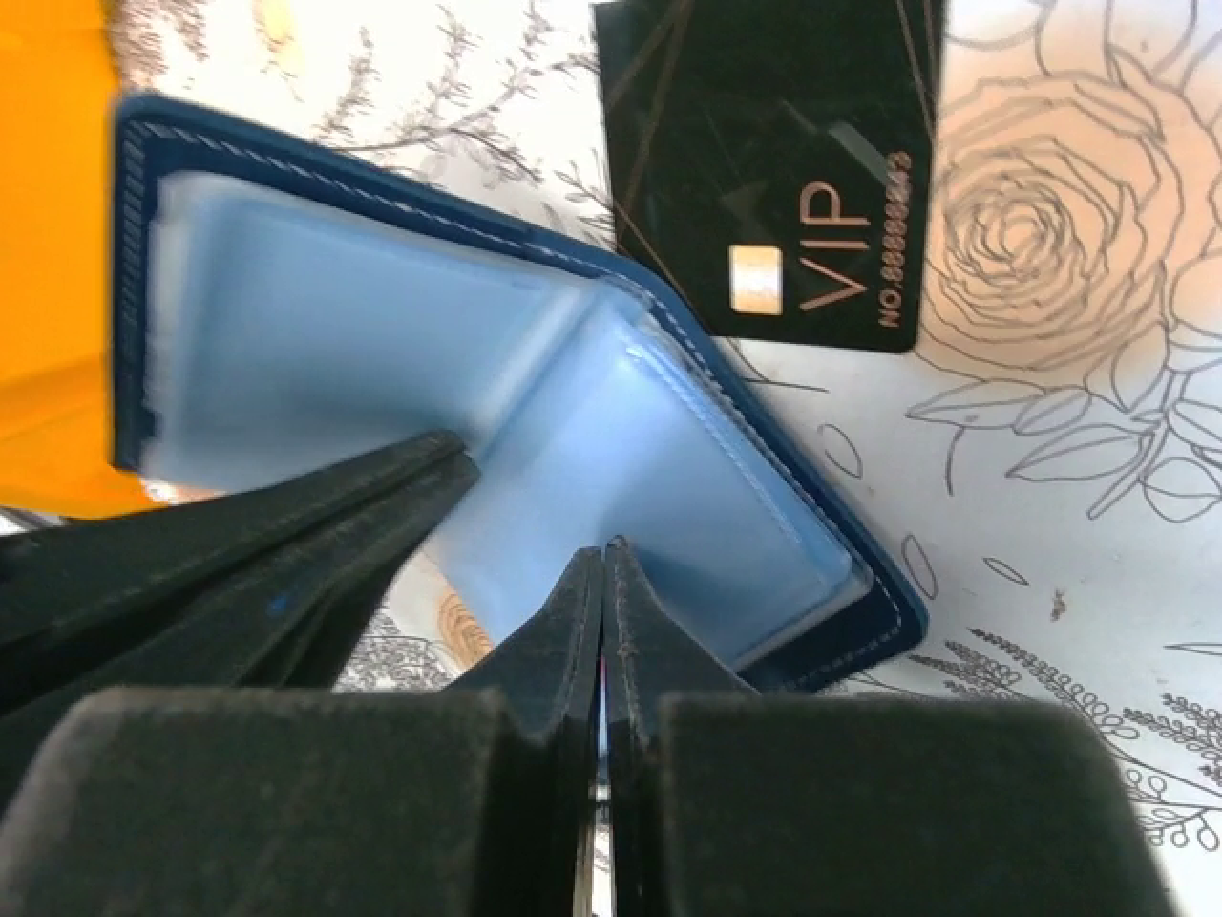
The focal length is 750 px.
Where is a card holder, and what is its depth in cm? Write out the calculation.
Location: (319, 310)
Endpoints: (115, 287), (894, 570)
Size in pixels = √((894 - 115)² + (570 - 287)²) = 829 px
Actual size ≈ 13.4 cm
Distance from the camera = focal length × actual size / size in pixels = 750 × 13.4 / 829 = 12.1 cm
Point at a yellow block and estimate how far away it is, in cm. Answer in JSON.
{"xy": [58, 75], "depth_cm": 18.3}
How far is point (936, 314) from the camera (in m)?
0.110
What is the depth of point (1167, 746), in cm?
11.9
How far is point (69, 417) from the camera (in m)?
0.209
